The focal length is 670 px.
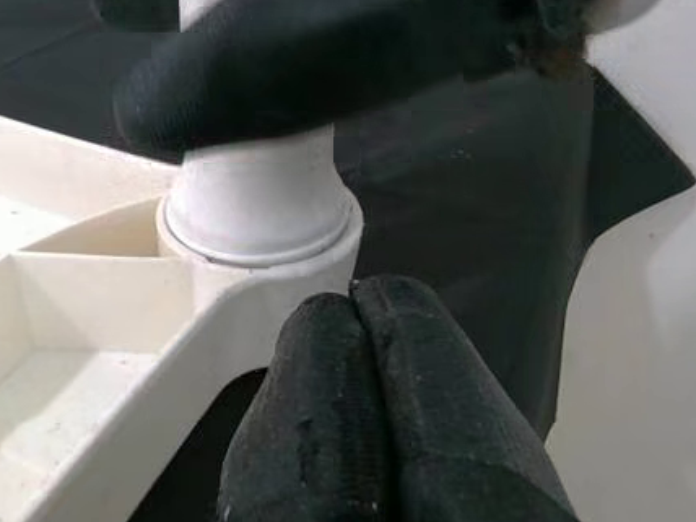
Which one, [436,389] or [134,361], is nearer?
[436,389]

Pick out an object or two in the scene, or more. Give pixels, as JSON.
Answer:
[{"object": "corner socket", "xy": [295, 293]}]

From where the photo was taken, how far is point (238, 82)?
0.351 feet

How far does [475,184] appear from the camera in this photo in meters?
0.329

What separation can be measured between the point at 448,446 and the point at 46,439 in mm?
148

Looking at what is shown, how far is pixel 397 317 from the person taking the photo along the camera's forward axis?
0.263 feet

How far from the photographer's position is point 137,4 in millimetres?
181

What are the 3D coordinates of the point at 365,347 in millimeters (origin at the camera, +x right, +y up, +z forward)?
(2, -10, 77)

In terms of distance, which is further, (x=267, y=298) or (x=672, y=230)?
(x=672, y=230)

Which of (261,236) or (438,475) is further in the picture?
(261,236)

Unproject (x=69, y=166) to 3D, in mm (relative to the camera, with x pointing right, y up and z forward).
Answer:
(-107, 36, 247)

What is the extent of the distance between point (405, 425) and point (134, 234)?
0.177 metres

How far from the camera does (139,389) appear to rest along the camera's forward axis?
158 millimetres

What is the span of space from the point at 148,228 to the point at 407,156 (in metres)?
0.161

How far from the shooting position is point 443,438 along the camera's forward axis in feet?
0.205

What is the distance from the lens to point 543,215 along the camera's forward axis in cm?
31.9

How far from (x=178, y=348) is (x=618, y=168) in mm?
349

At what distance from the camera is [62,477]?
136 mm
